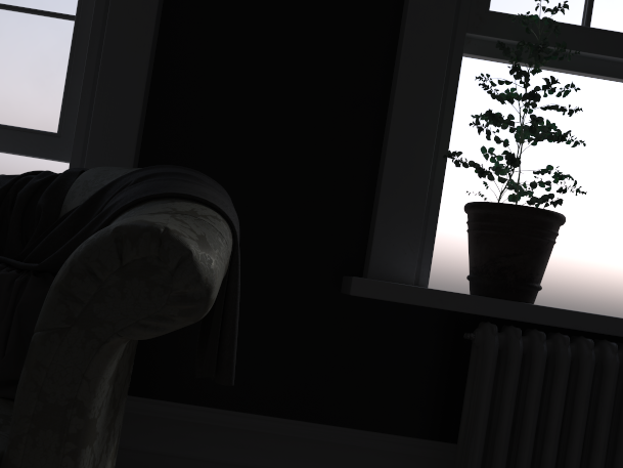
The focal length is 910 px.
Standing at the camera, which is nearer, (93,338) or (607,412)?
(93,338)

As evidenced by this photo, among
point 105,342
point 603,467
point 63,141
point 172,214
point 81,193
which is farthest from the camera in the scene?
point 63,141

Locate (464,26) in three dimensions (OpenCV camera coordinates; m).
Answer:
(0.59, -0.79, 3.52)

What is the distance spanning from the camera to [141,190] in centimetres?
228

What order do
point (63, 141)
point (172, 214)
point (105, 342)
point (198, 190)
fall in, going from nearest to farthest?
point (105, 342)
point (172, 214)
point (198, 190)
point (63, 141)

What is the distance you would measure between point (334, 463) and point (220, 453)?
44 centimetres

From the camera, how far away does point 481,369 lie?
323 cm

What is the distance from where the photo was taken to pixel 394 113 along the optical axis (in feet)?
11.3

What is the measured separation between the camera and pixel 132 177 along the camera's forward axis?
249 centimetres

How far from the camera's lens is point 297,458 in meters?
3.50

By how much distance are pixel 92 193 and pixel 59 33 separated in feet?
3.79

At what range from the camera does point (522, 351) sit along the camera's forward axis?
3.22 meters

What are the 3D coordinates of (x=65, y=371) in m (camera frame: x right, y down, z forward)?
(-0.50, 0.28, 1.82)

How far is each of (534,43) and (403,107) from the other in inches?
22.5

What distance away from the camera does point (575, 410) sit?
324cm

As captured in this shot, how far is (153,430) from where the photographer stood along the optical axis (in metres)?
3.46

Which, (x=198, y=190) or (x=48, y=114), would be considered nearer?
(x=198, y=190)

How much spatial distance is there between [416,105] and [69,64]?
134 centimetres

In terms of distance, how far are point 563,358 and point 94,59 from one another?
6.67 ft

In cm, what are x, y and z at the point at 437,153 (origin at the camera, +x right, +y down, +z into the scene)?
(48, -31, 351)

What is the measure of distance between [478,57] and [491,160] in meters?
0.41

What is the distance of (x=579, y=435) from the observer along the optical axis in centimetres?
321
